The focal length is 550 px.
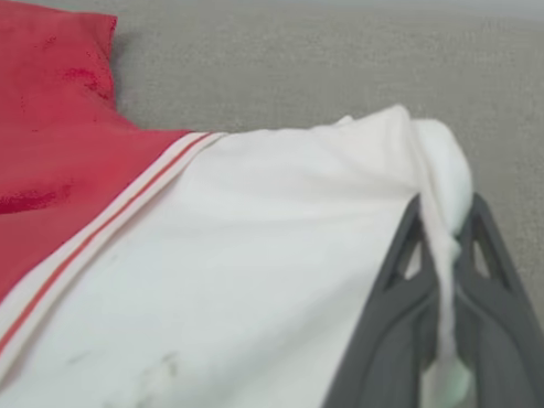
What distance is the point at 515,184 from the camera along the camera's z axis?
290mm

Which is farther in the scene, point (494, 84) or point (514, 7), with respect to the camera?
point (514, 7)

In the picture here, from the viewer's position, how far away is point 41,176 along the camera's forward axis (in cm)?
31.6

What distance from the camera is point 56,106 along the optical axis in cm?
35.8

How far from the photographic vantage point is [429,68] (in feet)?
1.166

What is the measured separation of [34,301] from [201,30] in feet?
0.748

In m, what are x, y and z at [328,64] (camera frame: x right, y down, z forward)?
(0.037, -0.096, 0.373)

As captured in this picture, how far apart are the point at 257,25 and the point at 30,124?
16.0 cm

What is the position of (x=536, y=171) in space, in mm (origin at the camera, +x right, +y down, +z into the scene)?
(153, -19, 292)

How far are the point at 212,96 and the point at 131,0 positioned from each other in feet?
0.443

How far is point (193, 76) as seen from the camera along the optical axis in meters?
0.385

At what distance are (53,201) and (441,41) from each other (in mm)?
260

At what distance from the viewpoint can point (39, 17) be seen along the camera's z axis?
39.1 cm

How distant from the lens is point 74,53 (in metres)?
0.378

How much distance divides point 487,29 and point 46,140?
0.293 metres

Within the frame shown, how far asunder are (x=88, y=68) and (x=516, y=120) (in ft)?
0.880

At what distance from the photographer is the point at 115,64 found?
0.404m

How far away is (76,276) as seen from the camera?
0.265 m

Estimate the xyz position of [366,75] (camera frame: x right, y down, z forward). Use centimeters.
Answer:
(6.2, -8.7, 35.9)
